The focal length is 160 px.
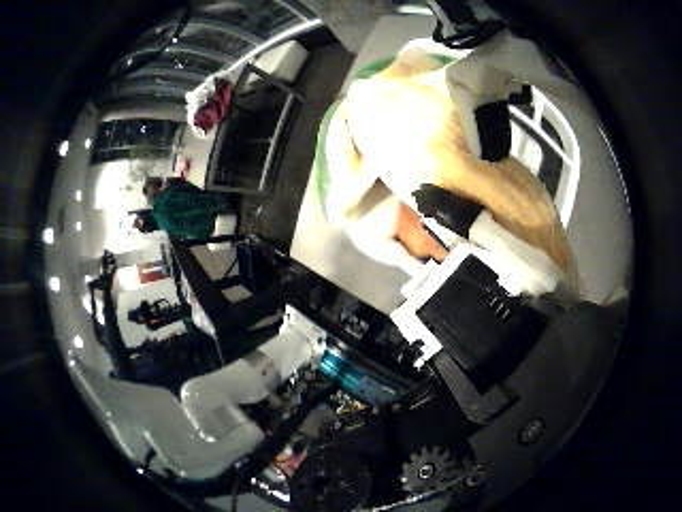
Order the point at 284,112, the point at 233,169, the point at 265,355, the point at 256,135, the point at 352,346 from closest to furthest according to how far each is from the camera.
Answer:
the point at 265,355 → the point at 352,346 → the point at 284,112 → the point at 256,135 → the point at 233,169

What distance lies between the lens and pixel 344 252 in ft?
1.231

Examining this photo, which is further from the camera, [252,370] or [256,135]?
[256,135]

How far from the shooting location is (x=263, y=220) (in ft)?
5.020

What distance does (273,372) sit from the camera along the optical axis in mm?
270

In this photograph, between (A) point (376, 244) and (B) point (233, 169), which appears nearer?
(A) point (376, 244)

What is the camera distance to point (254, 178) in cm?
150.3

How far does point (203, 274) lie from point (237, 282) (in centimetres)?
69.0

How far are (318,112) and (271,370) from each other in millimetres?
1611

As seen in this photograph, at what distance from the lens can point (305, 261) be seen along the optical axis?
17.20 inches

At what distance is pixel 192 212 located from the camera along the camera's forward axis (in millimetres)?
1154

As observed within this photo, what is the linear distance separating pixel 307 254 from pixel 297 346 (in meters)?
0.237

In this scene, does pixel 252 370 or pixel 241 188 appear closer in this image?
pixel 252 370

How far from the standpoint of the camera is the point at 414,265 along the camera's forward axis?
15.0 cm

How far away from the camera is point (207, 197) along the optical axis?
1.339m

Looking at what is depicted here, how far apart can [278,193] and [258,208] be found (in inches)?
13.07

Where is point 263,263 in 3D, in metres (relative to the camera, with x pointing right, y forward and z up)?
(-0.611, 1.250, -0.095)

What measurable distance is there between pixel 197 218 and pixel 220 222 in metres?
0.315

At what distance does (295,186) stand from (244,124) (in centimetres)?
139.0

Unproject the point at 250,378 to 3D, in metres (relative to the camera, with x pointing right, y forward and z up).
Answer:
(-0.167, 0.230, -0.243)

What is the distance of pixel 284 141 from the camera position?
1.278 metres

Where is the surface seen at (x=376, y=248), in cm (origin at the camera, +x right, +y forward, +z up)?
(3.9, 16.0, 0.4)

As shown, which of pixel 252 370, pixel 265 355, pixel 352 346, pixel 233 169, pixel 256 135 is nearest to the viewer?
pixel 252 370
